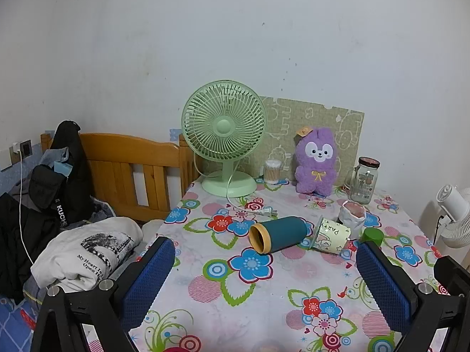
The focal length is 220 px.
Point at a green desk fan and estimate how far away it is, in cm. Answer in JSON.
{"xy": [223, 119], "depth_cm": 50.6}
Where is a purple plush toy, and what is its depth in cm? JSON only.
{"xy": [316, 151], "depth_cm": 67.8}
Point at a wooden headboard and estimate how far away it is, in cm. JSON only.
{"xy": [112, 154], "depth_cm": 73.0}
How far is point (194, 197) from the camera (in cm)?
61.0
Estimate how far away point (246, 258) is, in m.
0.404
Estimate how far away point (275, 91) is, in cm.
68.7
